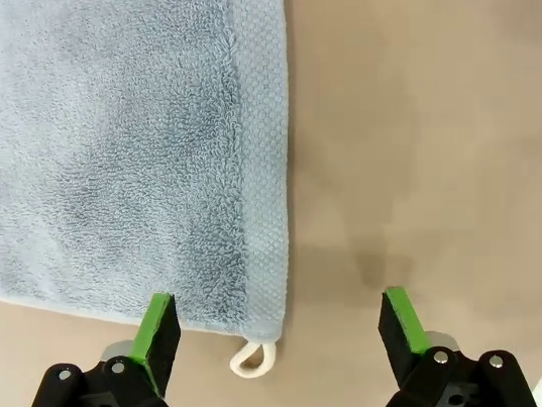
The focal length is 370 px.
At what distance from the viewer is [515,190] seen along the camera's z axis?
0.431ft

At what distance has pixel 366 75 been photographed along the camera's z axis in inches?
4.78

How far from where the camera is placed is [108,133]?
137 mm

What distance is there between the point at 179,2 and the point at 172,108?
40 mm

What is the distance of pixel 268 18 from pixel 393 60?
0.046m

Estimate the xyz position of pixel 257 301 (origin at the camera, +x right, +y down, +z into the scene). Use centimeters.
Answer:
(-0.6, 4.4, 15.9)

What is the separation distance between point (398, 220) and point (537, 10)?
107 mm

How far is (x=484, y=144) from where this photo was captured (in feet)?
0.414

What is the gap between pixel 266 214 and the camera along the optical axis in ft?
0.472

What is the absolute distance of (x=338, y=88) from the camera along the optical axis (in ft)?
0.407

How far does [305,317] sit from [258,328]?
0.023 meters

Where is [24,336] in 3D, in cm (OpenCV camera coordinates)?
(-16.3, 8.8, 19.2)

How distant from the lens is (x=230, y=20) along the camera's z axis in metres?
0.118

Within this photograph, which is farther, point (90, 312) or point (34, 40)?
point (90, 312)

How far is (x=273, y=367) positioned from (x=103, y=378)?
0.347 feet

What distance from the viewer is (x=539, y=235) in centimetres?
13.8

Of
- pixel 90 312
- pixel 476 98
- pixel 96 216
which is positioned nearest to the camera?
pixel 476 98

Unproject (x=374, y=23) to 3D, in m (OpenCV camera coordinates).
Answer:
(0.036, -0.063, 0.114)

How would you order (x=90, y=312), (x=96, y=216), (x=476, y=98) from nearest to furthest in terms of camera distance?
(x=476, y=98)
(x=96, y=216)
(x=90, y=312)

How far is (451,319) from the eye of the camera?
0.516 feet

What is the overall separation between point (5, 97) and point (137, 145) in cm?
7.6

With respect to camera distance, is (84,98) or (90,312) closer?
(84,98)

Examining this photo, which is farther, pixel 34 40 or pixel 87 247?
pixel 87 247
